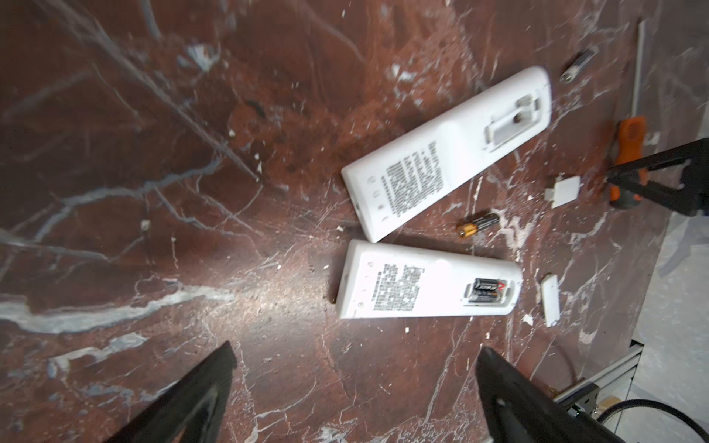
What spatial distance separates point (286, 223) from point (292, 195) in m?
0.016

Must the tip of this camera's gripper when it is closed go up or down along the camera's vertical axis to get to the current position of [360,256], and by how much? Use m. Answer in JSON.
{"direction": "up", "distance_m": 0.029}

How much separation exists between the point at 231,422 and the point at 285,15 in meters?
0.225

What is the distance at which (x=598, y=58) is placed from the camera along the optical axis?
0.834 feet

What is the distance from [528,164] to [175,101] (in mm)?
281

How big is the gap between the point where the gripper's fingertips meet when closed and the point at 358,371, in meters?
0.121

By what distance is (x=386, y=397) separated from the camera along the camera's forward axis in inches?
8.60

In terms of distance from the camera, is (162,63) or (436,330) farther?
(436,330)

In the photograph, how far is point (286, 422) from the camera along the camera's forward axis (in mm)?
177

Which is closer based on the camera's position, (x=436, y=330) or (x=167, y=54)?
(x=167, y=54)

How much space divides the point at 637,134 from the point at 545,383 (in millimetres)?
325

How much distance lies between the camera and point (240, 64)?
123 mm

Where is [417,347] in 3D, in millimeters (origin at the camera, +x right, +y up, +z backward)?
(58, -107, -224)

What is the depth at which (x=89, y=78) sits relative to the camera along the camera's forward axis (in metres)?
0.102

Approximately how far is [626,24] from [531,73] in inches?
7.62

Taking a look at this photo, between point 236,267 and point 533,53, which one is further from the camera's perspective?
point 533,53

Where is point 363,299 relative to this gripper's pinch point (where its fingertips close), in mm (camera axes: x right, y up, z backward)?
(8, 3, -70)

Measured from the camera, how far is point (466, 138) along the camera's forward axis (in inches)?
6.72

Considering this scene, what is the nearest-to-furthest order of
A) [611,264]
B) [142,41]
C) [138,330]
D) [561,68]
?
1. [142,41]
2. [138,330]
3. [561,68]
4. [611,264]

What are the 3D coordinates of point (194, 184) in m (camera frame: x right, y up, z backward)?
(-0.079, 0.017, -0.125)

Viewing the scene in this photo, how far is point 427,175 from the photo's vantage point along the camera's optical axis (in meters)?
0.164

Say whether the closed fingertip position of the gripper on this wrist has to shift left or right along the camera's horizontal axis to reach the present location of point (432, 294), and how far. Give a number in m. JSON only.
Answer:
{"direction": "right", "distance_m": 0.062}

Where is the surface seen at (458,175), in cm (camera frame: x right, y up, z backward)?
(7.5, 3.0, -17.6)

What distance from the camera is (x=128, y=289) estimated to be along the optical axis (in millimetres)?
121

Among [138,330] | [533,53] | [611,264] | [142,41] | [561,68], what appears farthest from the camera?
[611,264]

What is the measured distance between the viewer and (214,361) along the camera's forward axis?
86 millimetres

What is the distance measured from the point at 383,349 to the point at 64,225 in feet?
0.668
